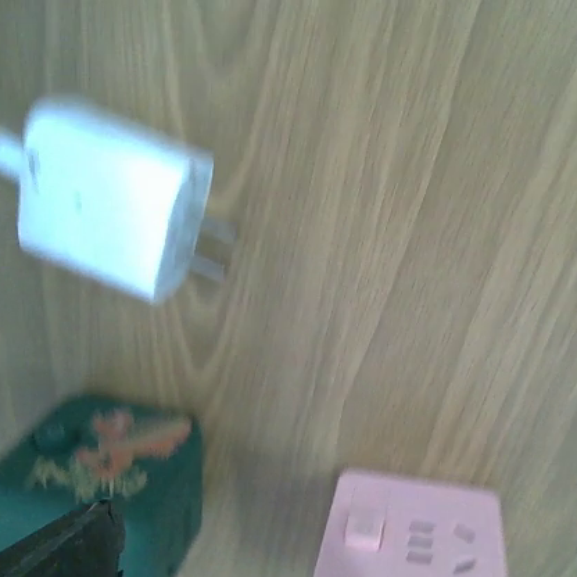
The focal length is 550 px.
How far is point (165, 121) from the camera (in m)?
0.158
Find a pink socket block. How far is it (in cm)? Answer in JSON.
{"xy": [411, 576], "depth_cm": 16.6}
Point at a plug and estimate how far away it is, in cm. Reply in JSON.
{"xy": [113, 193], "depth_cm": 14.2}
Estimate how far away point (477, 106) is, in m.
0.143
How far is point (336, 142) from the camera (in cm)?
15.3
